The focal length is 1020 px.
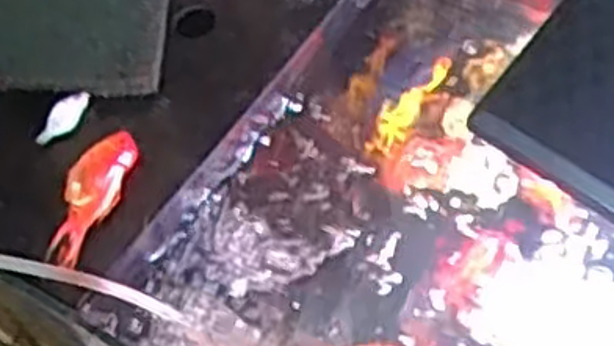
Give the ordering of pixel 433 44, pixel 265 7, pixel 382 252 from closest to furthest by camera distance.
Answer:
1. pixel 382 252
2. pixel 265 7
3. pixel 433 44

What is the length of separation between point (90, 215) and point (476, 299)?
17.0cm

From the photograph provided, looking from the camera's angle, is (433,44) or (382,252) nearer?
(382,252)

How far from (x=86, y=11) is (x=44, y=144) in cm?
6.8

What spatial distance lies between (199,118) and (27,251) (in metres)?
0.096

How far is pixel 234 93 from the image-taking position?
0.494 metres

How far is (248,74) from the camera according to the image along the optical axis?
499 millimetres

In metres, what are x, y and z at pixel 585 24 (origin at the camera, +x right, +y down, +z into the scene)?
(0.103, -0.055, 0.368)

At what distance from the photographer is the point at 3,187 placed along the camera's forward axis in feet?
1.545

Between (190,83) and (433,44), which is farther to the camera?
(433,44)

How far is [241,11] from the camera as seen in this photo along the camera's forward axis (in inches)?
20.29

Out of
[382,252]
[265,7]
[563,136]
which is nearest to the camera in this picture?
[563,136]

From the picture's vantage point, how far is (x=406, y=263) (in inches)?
17.77

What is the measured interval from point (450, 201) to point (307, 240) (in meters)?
0.067

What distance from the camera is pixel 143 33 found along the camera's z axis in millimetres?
495

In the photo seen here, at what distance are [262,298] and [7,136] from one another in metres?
0.136

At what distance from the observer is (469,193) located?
464mm

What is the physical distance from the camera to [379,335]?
43.6 cm

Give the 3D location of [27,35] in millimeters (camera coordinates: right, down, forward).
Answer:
(-130, -65, 495)

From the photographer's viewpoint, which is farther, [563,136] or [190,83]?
[190,83]

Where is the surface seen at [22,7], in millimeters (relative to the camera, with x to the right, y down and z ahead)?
(-133, -79, 502)

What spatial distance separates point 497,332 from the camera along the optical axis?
1.403ft

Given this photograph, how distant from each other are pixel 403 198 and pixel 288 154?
2.45 inches
